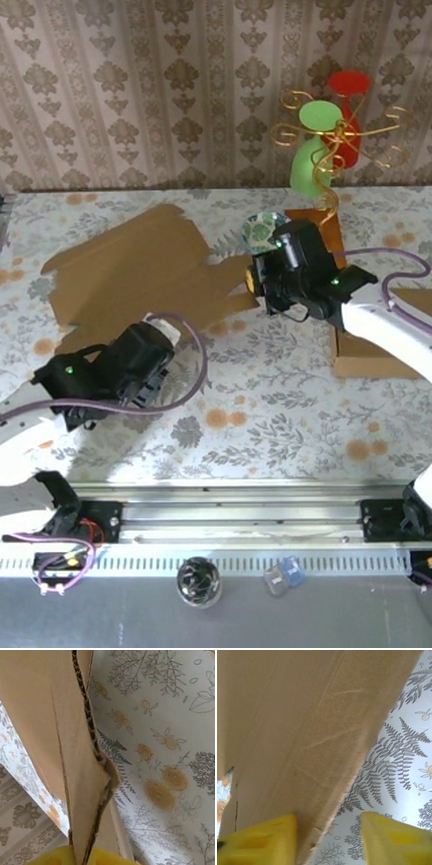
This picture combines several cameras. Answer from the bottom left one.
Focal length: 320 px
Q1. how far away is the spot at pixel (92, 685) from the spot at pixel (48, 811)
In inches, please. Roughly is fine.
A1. ~16 inches

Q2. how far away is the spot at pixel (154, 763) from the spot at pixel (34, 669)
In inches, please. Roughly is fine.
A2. ~7 inches

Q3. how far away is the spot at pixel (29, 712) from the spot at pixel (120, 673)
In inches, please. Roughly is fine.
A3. ~7 inches

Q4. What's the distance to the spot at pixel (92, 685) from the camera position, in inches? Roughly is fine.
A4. Roughly 13 inches from the viewpoint.

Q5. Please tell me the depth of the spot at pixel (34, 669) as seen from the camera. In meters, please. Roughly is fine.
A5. I'd say 0.36 meters.

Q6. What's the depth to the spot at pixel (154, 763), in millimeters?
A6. It's about 328 millimeters away.

